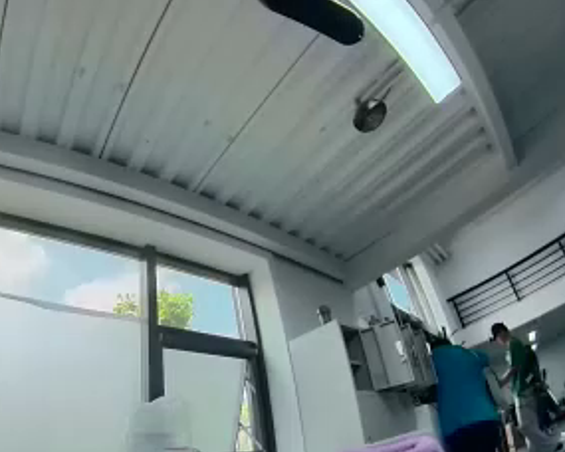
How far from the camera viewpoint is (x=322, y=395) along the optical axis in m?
1.743

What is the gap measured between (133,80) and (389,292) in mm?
3944

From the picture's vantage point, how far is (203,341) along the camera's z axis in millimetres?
1870

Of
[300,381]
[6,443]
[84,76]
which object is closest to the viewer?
[6,443]

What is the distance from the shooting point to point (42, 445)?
81.2 centimetres

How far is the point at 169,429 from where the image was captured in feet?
2.651

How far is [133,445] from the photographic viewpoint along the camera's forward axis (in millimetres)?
731

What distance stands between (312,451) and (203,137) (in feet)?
6.791

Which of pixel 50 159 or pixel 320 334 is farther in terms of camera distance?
pixel 320 334

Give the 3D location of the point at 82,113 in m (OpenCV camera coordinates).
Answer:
(-1.071, -0.736, 1.511)

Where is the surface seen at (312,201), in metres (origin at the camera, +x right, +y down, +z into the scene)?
(0.240, -0.201, 2.652)

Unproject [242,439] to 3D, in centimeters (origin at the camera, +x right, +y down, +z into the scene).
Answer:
(-15.4, 138.2, 168.3)

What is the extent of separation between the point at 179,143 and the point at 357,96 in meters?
1.062

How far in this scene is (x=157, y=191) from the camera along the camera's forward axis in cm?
191.9

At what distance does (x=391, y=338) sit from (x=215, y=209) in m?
1.487

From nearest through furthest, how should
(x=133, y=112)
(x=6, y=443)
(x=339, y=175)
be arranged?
(x=6, y=443), (x=133, y=112), (x=339, y=175)

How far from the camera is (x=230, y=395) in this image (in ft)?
5.981

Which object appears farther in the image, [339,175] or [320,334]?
[339,175]

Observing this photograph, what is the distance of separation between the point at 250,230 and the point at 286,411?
53.45 inches

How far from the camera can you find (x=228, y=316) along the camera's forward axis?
2.329 m

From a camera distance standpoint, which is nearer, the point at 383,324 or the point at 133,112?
the point at 133,112

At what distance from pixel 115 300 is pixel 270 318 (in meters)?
1.168

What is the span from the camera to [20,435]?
2.499 feet
